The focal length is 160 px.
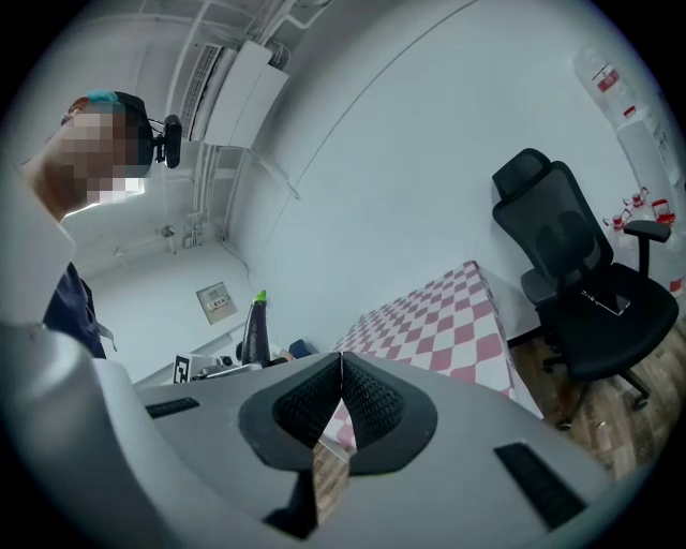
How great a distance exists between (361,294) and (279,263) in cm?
117.5

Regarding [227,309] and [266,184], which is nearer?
[266,184]

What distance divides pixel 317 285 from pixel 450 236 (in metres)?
1.28

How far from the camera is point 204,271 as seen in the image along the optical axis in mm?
2148

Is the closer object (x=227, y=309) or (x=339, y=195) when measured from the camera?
(x=339, y=195)

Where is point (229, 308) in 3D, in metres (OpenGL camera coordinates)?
(-1.761, -0.563, -2.184)

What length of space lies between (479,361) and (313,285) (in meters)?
1.58

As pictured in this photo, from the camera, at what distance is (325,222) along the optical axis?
138.7 cm

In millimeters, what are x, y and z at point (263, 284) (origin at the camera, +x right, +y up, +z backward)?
(-1282, -202, -2426)

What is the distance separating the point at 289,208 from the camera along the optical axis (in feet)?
5.20

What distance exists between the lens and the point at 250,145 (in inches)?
53.22

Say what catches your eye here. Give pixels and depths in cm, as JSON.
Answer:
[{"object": "eggplant", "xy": [255, 327], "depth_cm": 22.5}]

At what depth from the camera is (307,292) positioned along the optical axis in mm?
1820

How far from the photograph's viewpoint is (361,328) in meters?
1.13

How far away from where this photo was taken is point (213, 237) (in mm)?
2450

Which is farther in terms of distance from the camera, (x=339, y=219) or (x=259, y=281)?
(x=259, y=281)

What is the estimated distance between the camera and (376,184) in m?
1.04

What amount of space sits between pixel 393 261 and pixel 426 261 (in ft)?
0.75
